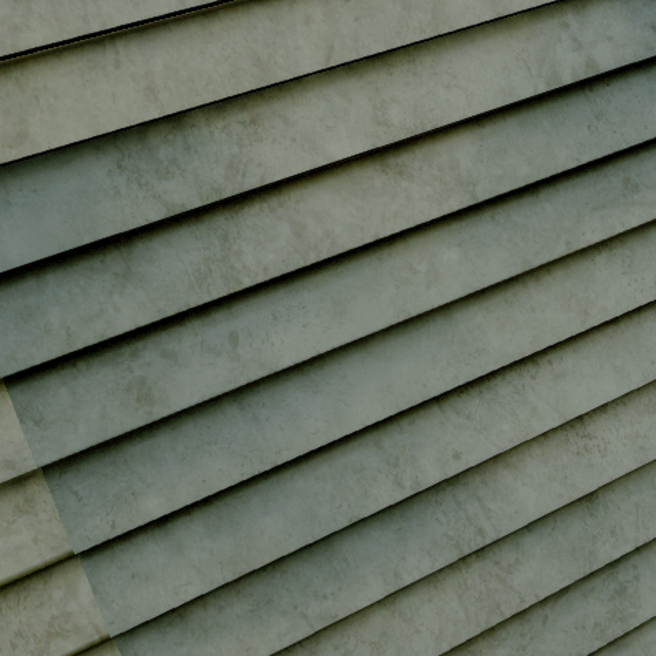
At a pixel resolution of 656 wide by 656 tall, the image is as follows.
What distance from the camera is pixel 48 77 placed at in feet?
3.48

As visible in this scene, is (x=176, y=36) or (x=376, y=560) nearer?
(x=176, y=36)

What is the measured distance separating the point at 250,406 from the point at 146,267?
0.48 metres

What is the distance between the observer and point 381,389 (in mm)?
1324

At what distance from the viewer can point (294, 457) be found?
1.26 m

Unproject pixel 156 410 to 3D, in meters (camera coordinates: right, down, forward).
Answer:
(-0.47, 0.22, 1.16)

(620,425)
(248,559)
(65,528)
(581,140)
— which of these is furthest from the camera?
(620,425)

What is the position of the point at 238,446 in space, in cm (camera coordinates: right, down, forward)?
(-26, 33, 123)

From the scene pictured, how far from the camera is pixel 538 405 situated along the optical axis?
146 cm

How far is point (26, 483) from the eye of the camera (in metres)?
1.10

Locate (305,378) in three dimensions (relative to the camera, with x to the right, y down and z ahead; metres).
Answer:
(-0.07, 0.15, 1.27)

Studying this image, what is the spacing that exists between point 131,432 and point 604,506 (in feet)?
4.98

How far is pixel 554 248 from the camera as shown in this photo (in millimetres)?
1445

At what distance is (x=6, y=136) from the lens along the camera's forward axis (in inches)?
40.7

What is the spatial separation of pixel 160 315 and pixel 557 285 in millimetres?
1224

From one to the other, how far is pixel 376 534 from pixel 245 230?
3.19 feet

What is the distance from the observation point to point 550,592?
1.50 m

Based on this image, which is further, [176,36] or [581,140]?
[581,140]

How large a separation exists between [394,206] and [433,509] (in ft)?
3.03

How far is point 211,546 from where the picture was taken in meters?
1.22

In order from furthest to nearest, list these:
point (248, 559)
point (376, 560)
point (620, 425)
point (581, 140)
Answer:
point (620, 425) → point (581, 140) → point (376, 560) → point (248, 559)

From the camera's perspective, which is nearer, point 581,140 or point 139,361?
point 139,361

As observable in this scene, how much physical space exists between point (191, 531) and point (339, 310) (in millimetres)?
743
